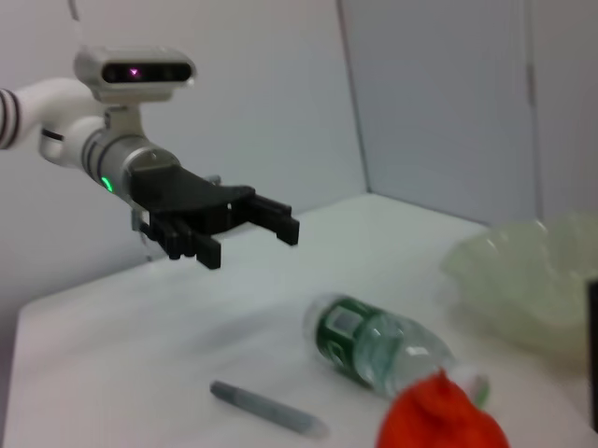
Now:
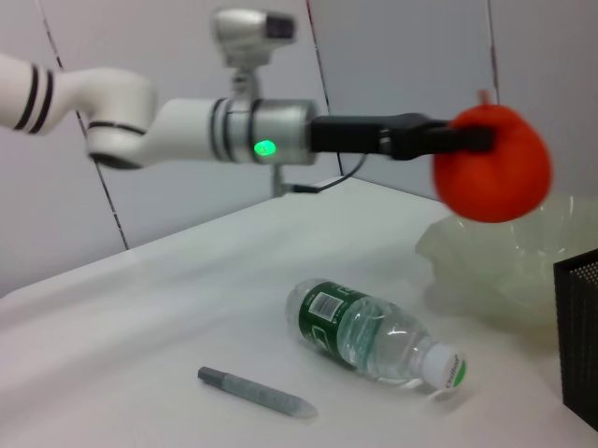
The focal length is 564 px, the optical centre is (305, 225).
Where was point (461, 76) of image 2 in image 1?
[490, 89]
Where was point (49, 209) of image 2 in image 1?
[74, 218]
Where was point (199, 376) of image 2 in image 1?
[211, 390]
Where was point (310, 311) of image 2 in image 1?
[328, 326]
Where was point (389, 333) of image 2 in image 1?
[409, 352]
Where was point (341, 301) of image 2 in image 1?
[360, 317]
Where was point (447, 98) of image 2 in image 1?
[475, 112]
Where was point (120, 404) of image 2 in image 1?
[130, 415]
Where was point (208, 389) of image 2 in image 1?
[219, 404]
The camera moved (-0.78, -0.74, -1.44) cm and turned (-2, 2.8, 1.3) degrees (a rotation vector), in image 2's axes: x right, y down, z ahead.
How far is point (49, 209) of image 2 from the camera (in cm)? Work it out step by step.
Same point in image 1: (74, 218)
Lens distortion: small
Corrected for the turn = (74, 218) rotated by (2, -2.8, -1.3) degrees = (41, 204)
Parallax in x = 41 - 49 = -8 px, too small to triangulate
Depth ≈ 84.7 cm
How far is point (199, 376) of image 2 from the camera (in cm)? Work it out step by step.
Same point in image 1: (211, 390)
Lens distortion: small
Corrected for the turn = (211, 390) rotated by (2, -2.8, -1.3) degrees = (187, 373)
Parallax in x = 187 - 199 = -12 px
Pixels from centre = 187 - 305 = -118 px
Depth = (focal length × move right - pixels from centre × move ahead) / parallax = (564 × (-0.78) - (-118) × (-1.44)) / (-12) = (-439.92 - 169.92) / (-12) = -609.84 / (-12) = 50.8 cm
